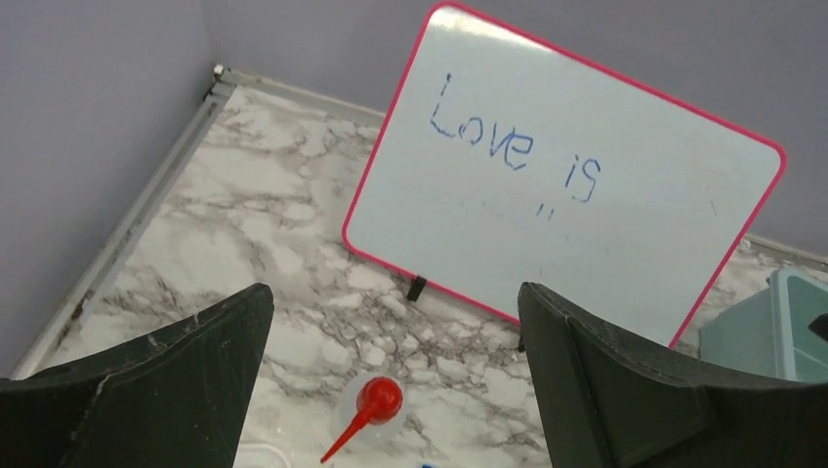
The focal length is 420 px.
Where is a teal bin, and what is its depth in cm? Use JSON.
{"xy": [760, 340], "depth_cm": 48.1}
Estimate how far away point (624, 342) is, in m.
0.091
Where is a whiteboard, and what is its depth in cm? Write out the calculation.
Position in the image: (550, 177)
Opposite edges: (386, 119), (723, 265)
Size in the image = √((723 − 386)² + (265 − 119)²) = 367 px
True size ≈ 41.6 cm
Depth = focal length × true size ÷ size in the image = 420 × 41.6 ÷ 367 = 47.6 cm
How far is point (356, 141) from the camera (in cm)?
62.9
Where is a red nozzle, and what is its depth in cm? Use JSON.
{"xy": [381, 394], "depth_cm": 31.4}
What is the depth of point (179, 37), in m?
0.540
